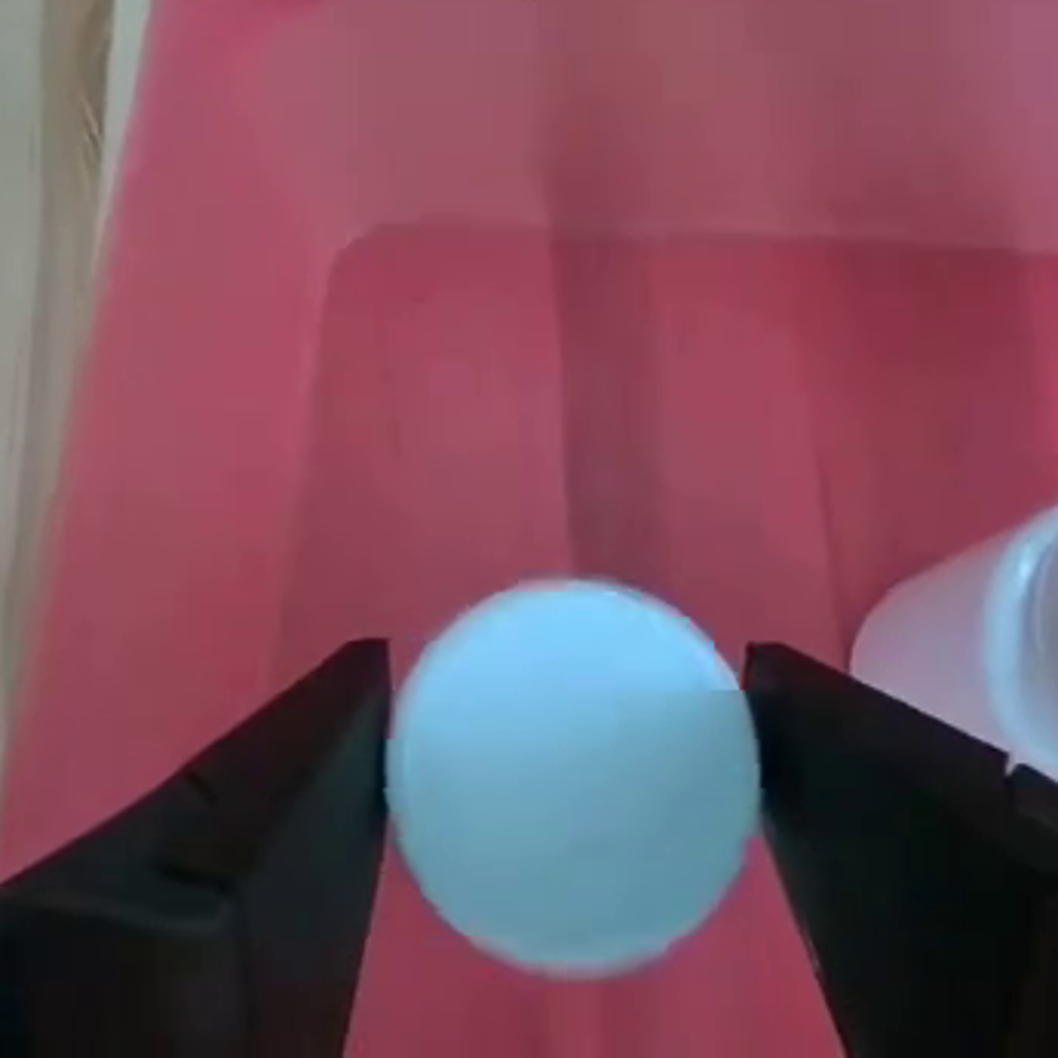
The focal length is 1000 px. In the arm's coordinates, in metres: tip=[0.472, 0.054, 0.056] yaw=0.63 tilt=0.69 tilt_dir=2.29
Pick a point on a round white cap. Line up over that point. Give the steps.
Round white cap: at (412, 765)
Spot straight below the gripper: (587, 678)
Error right in the picture ~ -0.017 m
Error up in the picture ~ -0.010 m
Picture right, in the arm's axes = (cos(yaw), sin(yaw)) = (cos(0.63), sin(0.63)) = (0.808, 0.589)
Picture up, in the arm's axes = (-sin(yaw), cos(yaw)) = (-0.589, 0.808)
Move = error right * picture right + error up * picture up = -0.017 * (0.808, 0.589) + (-0.010) * (-0.589, 0.808) = (-0.008, -0.018) m
Target = tip + move = (0.472, 0.054) + (-0.008, -0.018) = (0.464, 0.036) m
Distance to move = sqrt((-0.008)**2 + (-0.018)**2) = 0.01970 m
Lined up before the move (within 0.02 m)? 0.01970 < 0.02, so yes
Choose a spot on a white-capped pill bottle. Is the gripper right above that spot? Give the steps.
White-capped pill bottle: at (568, 765)
Spot straight below the gripper: (587, 678)
Error right in the picture ~ -0.002 m
Error up in the picture ~ -0.010 m
Picture right, in the arm's axes = (cos(yaw), sin(yaw)) = (cos(0.63), sin(0.63)) = (0.808, 0.589)
Picture up, in the arm's axes = (-sin(yaw), cos(yaw)) = (-0.589, 0.808)
Move = error right * picture right + error up * picture up = -0.002 * (0.808, 0.589) + (-0.010) * (-0.589, 0.808) = (0.004, -0.009) m
Target = tip + move = (0.472, 0.054) + (0.004, -0.009) = (0.476, 0.045) m
Distance to move = sqrt(0.004**2 + (-0.009)**2) = 0.010 m
Lined up (within 0.02 m)? 0.010 < 0.02, so yes
